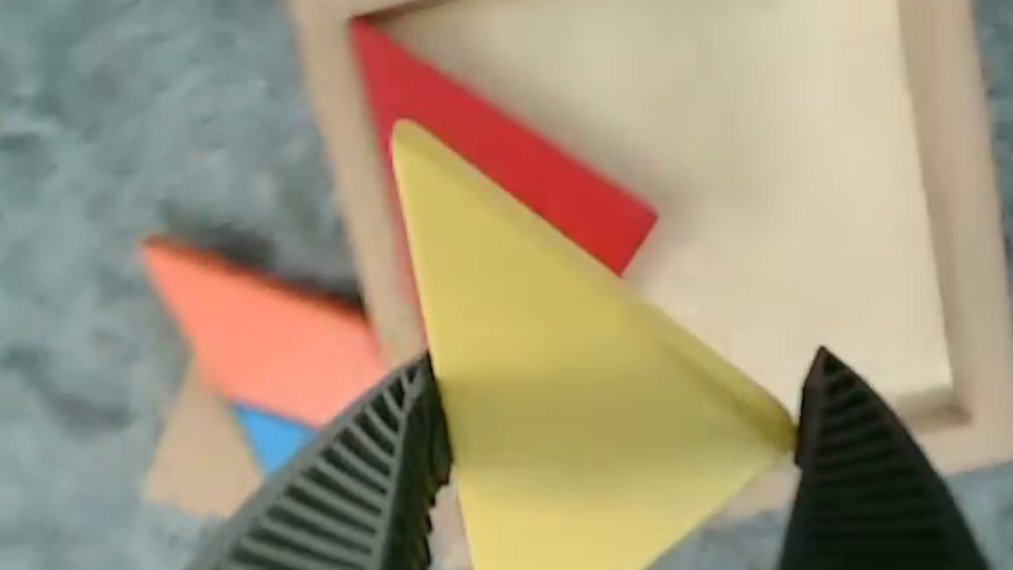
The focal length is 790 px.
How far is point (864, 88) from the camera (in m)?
0.160
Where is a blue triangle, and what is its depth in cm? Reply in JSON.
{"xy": [274, 437], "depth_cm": 17.4}
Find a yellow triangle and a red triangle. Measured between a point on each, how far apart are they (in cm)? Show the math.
Yellow triangle: at (602, 428), depth: about 11.3 cm
Red triangle: at (586, 206), depth: about 15.8 cm
Difference in the image plane: about 3.6 cm
Depth difference = 15.8 - 11.3 = 4.5 cm
Distance = sqrt(difference in the image plane^2 + depth difference^2) = sqrt(3.6^2 + 4.5^2) = 5.8 cm
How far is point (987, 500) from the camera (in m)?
0.186
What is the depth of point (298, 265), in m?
0.171
